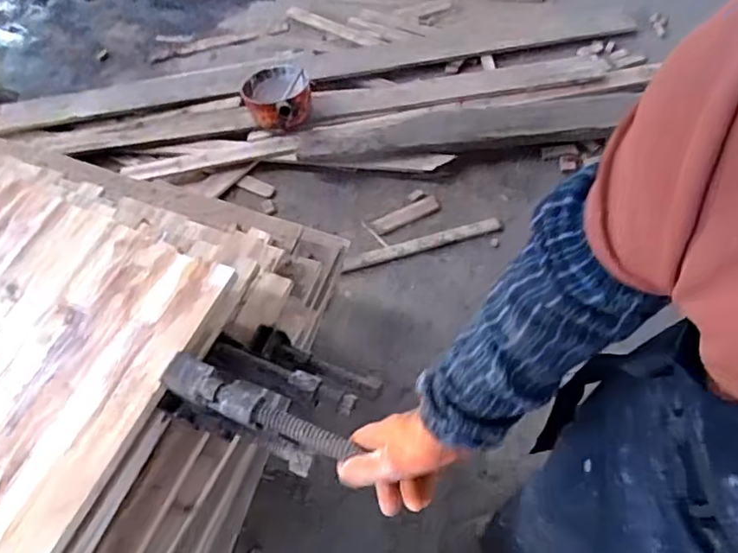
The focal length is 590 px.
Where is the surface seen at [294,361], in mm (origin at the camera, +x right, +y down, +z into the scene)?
(-108, 124, 857)

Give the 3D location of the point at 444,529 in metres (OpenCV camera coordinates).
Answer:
(0.163, 0.547, 1.271)

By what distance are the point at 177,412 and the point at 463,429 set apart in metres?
0.37

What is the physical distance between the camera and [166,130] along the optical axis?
75.58 inches

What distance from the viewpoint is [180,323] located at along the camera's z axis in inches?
27.42

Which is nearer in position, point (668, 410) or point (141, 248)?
point (668, 410)

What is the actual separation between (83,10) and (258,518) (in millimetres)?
2017

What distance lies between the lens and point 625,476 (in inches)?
18.97

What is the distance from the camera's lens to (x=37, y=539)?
0.60 metres

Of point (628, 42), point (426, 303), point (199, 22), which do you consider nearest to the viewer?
point (426, 303)

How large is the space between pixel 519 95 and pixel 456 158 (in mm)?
317

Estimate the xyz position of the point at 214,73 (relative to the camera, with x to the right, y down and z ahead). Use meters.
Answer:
(-0.534, -0.707, 2.050)

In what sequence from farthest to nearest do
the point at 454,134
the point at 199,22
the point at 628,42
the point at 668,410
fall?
the point at 199,22
the point at 628,42
the point at 454,134
the point at 668,410

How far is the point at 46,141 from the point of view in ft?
6.26

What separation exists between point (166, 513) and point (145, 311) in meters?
0.30

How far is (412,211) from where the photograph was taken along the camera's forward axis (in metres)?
1.72

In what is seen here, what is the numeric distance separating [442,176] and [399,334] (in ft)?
1.78

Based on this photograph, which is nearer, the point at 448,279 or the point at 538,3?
the point at 448,279

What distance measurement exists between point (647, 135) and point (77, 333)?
0.67 metres

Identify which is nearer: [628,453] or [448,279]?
[628,453]

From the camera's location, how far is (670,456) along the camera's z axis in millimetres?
427

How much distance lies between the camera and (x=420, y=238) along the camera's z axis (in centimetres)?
166.2

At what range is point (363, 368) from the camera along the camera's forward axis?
142.3 centimetres
